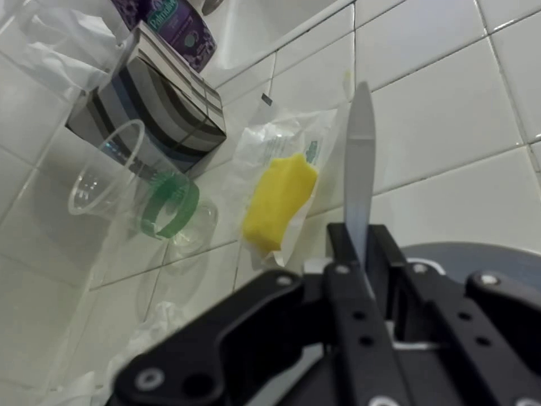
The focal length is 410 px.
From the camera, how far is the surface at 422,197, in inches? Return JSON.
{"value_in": 10.5}
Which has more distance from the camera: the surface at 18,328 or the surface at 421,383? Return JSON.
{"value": "surface at 18,328"}
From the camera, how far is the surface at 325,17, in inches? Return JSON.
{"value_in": 19.3}
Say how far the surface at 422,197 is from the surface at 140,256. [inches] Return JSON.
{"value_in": 13.0}
